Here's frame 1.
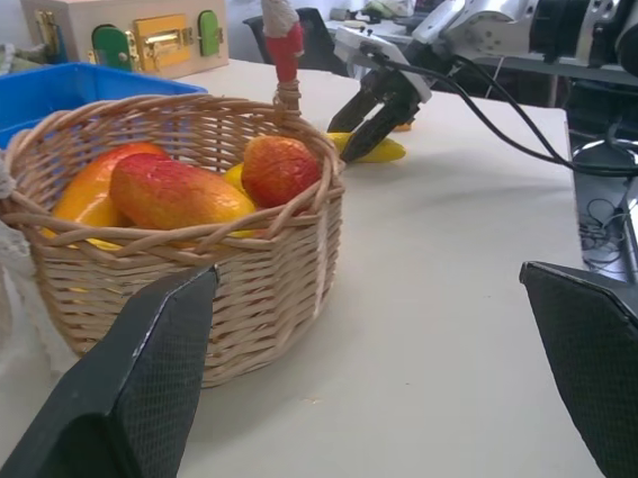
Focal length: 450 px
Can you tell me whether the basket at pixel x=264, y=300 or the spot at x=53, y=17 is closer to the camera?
The basket at pixel x=264, y=300.
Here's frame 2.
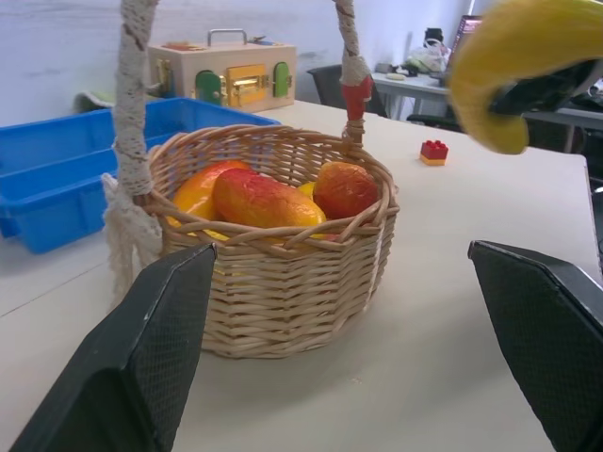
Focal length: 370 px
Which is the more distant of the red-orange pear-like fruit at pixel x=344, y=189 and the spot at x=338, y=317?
The red-orange pear-like fruit at pixel x=344, y=189.
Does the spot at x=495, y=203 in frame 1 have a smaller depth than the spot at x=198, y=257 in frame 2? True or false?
False.
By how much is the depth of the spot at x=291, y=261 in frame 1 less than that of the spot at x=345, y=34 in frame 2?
41 millimeters.
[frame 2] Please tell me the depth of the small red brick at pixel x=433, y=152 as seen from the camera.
598 millimeters.
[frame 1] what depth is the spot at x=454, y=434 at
226 millimeters.
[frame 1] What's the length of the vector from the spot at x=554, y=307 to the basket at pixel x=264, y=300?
151 millimeters.
